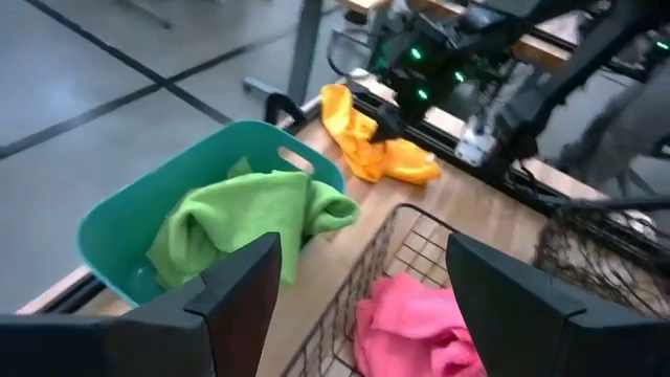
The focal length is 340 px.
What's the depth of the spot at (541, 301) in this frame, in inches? 2.6 inches
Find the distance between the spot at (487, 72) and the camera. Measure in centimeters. 50.7 centimeters
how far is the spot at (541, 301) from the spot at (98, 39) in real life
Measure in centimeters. 276.3 centimeters
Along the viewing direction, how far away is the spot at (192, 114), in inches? 73.5 inches
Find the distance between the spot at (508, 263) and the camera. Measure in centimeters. 8.2 centimeters
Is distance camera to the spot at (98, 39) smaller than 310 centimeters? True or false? true
